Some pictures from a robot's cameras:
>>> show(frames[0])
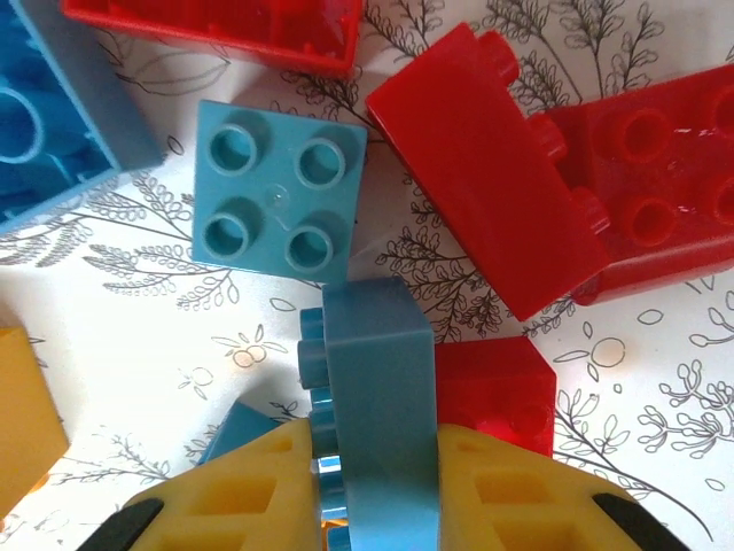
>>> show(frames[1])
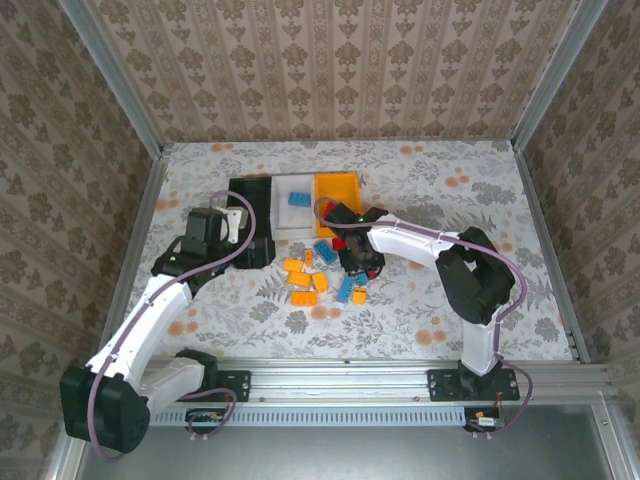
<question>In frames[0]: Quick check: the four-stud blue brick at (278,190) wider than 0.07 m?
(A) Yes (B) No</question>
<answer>B</answer>
